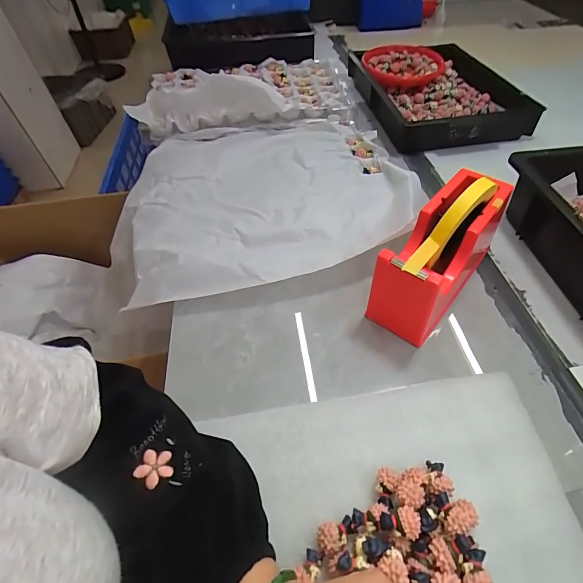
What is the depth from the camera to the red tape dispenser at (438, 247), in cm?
40.7
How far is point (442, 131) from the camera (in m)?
0.720
